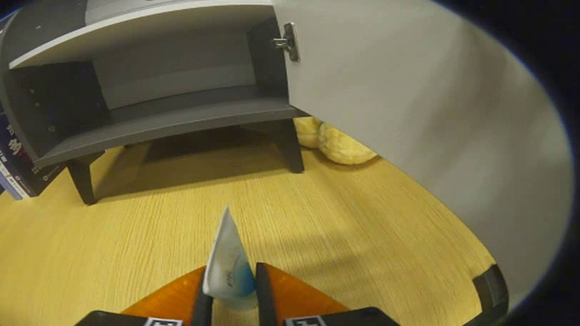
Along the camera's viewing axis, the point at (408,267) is 15.8 centimetres out.
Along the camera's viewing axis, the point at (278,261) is 15.6 centimetres out.
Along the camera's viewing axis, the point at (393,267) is 15.7 centimetres out.
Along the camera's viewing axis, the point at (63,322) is 7.1 centimetres out.
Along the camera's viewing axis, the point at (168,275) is 14.0 centimetres out.
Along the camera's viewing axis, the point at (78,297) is 9.8 centimetres out.
